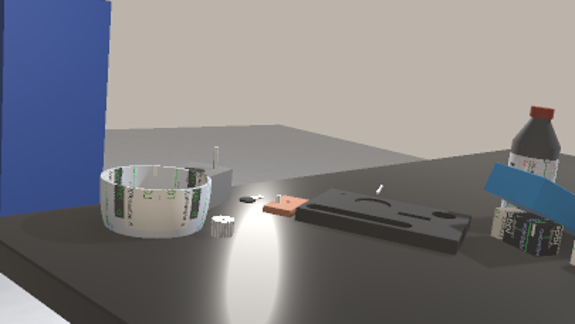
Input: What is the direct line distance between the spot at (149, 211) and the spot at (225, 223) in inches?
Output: 2.9 inches
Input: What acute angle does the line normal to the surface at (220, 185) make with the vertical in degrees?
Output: 90°
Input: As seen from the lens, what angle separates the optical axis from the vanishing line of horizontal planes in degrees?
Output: 11°
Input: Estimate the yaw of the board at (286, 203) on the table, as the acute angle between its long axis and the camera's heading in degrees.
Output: 21°
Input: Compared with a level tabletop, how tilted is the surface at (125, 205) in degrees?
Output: 87°
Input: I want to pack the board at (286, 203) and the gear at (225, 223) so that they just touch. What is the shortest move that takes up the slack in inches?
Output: 3.6 inches
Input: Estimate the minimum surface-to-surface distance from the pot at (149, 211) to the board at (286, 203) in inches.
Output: 3.2 inches
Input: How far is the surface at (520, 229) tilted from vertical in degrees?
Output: 0°
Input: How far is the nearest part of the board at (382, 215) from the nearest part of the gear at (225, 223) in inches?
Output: 3.7 inches
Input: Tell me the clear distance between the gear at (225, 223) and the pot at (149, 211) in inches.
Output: 0.4 inches
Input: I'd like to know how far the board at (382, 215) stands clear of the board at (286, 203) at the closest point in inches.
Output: 0.4 inches
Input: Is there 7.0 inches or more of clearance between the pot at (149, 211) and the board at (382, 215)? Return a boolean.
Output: false
